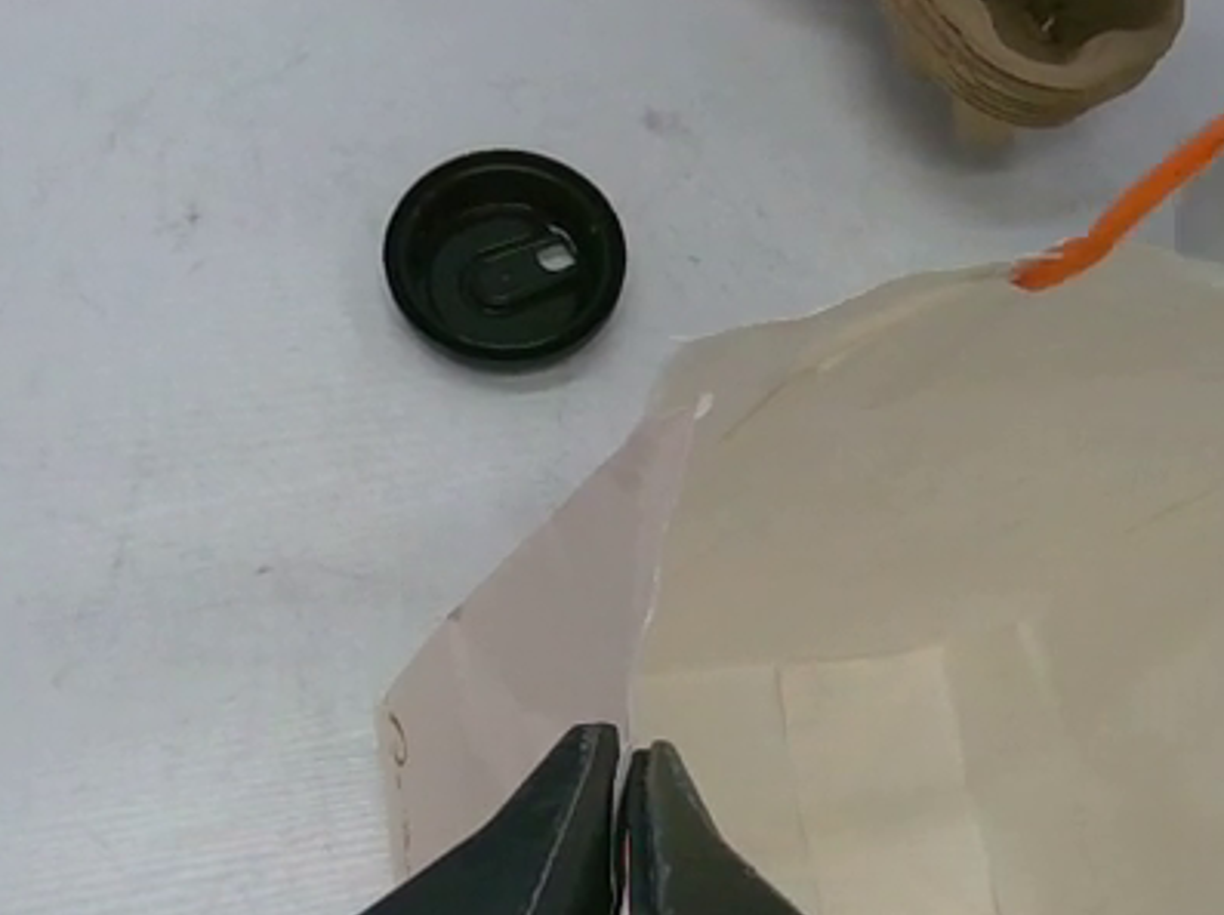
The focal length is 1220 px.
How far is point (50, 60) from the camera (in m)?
0.469
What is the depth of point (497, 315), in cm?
46.2
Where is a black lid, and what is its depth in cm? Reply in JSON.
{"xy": [501, 254], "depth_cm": 47.0}
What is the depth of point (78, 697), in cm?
39.8
